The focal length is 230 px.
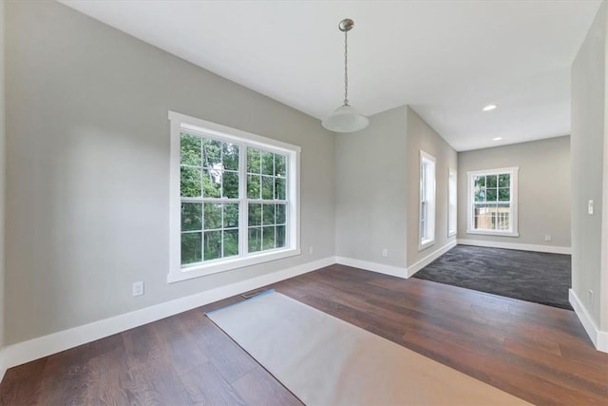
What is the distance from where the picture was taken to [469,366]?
5.39 feet

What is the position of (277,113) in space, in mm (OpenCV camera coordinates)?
(-396, -1354, 3545)

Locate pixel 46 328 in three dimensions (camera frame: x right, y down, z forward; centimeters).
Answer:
(-196, 95, 178)

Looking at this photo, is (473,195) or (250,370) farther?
(473,195)

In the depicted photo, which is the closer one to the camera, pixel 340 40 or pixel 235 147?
pixel 340 40

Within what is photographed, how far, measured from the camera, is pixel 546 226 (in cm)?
559

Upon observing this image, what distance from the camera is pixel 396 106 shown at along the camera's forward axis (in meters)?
3.73

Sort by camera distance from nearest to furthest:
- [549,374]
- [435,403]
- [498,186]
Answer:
1. [435,403]
2. [549,374]
3. [498,186]

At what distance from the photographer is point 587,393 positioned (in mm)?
1410

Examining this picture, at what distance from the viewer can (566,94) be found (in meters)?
3.31

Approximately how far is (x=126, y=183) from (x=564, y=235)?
8354mm

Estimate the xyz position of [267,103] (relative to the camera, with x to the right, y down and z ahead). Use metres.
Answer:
(-0.53, -1.45, 3.39)

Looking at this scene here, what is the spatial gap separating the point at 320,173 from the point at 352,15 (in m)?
2.54

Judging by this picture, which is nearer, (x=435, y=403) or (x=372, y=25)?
(x=435, y=403)

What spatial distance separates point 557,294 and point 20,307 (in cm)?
542

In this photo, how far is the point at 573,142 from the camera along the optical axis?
2.58 metres

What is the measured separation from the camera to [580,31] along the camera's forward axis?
2.13m

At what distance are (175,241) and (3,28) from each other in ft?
6.44

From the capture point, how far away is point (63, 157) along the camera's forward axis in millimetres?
1863

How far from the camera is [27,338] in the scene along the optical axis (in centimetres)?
171

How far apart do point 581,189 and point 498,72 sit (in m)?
1.56

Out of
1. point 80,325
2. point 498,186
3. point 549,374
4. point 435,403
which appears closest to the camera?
point 435,403

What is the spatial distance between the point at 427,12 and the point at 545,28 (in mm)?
1159
